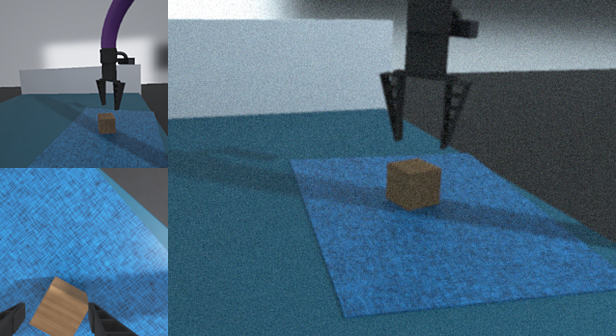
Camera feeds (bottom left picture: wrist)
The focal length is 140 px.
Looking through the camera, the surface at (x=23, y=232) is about 0.205 m away.
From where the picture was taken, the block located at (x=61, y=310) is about 0.161 m away.
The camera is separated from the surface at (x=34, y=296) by 0.209 m.
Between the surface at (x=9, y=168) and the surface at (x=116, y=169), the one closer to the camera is the surface at (x=9, y=168).
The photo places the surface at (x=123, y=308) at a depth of 0.220 m.
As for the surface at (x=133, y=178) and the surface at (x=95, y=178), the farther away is the surface at (x=133, y=178).
